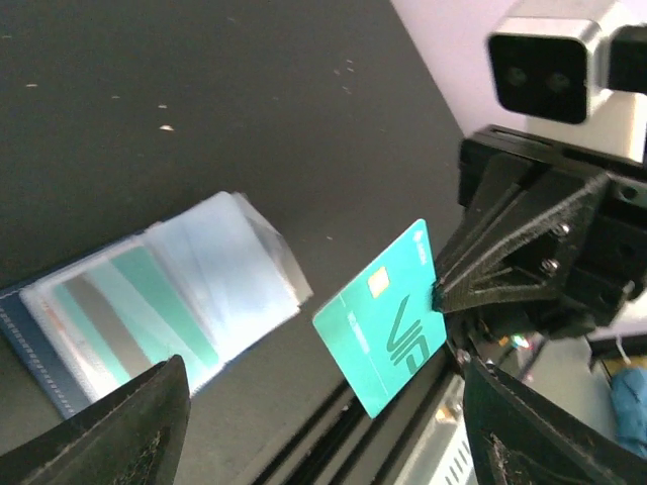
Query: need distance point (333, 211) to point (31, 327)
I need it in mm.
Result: Approximately 248 millimeters
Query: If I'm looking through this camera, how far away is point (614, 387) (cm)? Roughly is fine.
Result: Approximately 71 centimeters
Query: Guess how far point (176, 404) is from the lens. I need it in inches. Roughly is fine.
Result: Approximately 3 inches
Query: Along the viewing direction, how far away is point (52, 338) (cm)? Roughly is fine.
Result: Approximately 20 centimeters
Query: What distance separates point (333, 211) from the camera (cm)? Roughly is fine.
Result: Approximately 37 centimeters
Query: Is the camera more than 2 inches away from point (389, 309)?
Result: Yes
